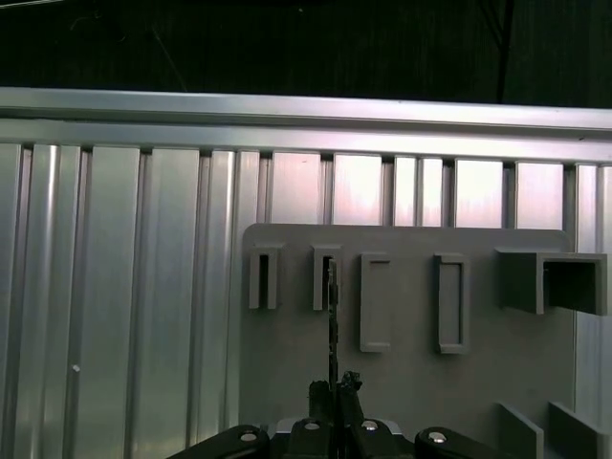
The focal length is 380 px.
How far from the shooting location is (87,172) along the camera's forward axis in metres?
0.247

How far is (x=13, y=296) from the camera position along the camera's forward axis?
9.47 inches

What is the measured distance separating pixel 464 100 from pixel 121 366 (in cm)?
108.4

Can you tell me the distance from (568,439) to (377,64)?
1022 mm

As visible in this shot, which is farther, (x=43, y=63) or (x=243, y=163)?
(x=43, y=63)

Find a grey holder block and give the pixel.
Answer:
(322, 278)

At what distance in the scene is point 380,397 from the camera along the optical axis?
9.18 inches

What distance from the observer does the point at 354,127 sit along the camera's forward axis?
245 millimetres

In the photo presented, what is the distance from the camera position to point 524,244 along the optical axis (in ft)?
0.779

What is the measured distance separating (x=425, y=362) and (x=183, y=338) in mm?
152

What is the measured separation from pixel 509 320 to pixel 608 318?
0.221ft

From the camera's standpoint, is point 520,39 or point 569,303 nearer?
point 569,303

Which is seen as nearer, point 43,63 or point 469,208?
point 469,208

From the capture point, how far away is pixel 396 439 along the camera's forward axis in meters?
0.119

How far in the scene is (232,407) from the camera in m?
0.239

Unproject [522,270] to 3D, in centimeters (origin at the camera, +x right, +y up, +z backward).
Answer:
(12.3, -2.0, -21.2)

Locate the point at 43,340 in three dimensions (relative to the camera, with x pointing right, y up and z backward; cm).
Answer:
(-16.7, -6.8, -24.0)

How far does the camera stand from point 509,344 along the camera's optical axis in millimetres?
234
